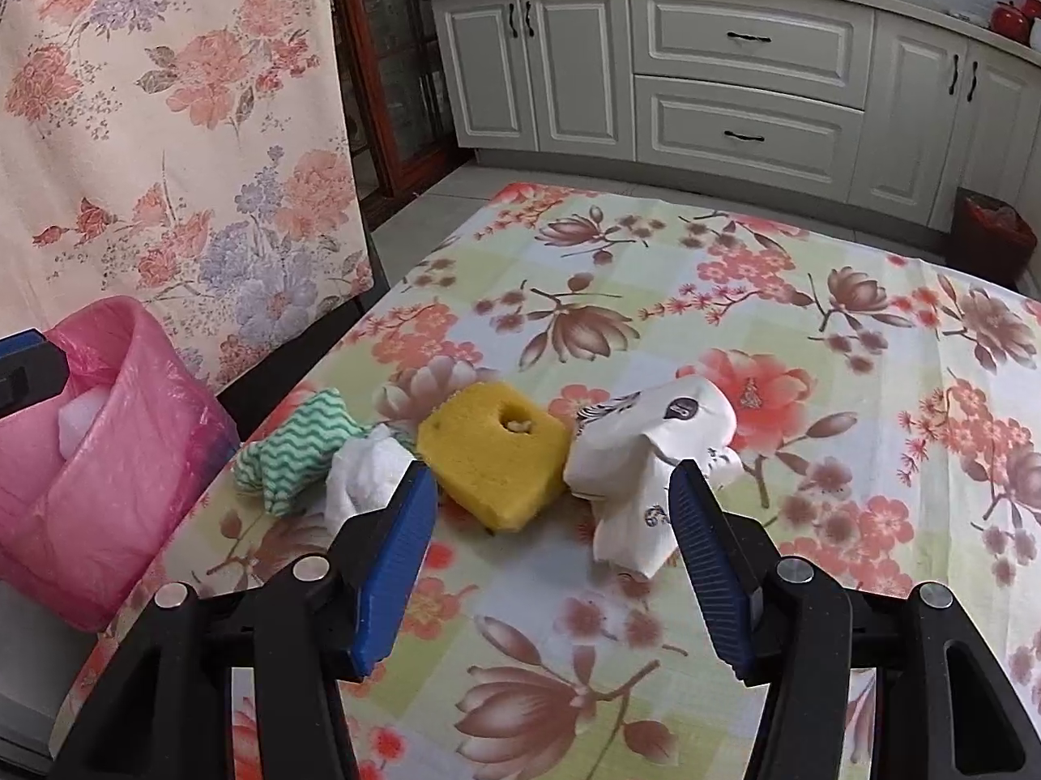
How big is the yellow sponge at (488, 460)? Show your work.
Real size ≈ 5.4 cm
Endpoints: (452, 497), (540, 409)
Apparent size = √((540 - 452)² + (497 - 409)²) = 124 px
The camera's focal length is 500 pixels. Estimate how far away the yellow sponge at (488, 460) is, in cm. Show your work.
Depth = focal length · real size / apparent size = 500 · 5.4 / 124 = 21.8 cm
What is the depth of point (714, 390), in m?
0.191
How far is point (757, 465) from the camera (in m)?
0.219
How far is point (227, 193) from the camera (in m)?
0.461
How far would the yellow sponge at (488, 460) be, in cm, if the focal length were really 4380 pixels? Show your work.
Depth = focal length · real size / apparent size = 4380 · 5.4 / 124 = 190.7 cm
